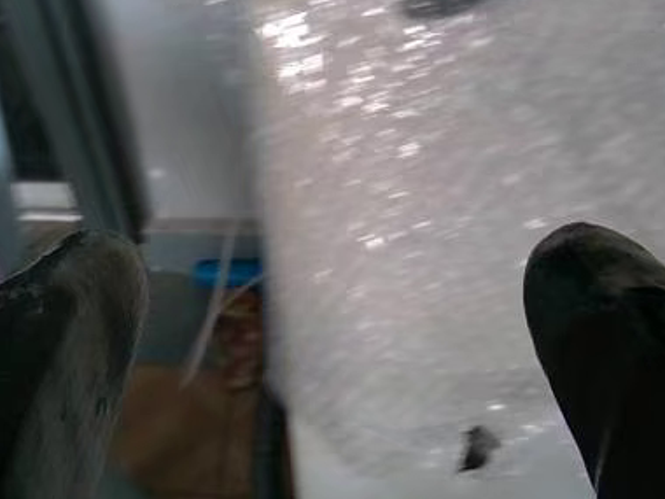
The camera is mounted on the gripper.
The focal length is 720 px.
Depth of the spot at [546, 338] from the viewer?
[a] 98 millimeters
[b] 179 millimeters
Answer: [a] 98 millimeters
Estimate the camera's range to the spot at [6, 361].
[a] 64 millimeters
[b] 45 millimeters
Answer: [a] 64 millimeters
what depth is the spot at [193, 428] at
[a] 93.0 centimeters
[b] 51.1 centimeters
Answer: [a] 93.0 centimeters
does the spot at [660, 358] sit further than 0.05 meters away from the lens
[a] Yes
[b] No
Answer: [a] Yes
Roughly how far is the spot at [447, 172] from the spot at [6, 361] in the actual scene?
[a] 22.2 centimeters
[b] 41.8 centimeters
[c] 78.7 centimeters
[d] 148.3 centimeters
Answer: [a] 22.2 centimeters
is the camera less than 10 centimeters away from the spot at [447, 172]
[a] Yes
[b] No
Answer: [b] No
